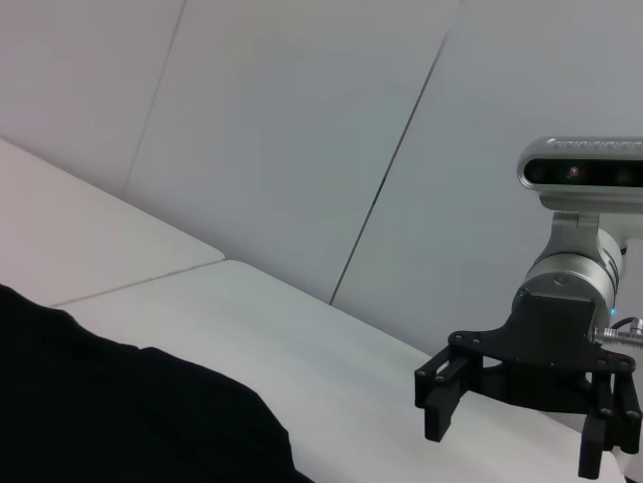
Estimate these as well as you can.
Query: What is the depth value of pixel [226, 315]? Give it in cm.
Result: 73.3 cm
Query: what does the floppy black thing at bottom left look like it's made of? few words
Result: Black fabric, by the look of it
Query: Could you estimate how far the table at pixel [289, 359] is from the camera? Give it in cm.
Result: 69.0 cm
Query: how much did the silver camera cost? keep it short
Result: Can't tell from the photo
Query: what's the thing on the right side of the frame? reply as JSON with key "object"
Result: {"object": "robot arm with a black gripper and a camera mounted on it"}
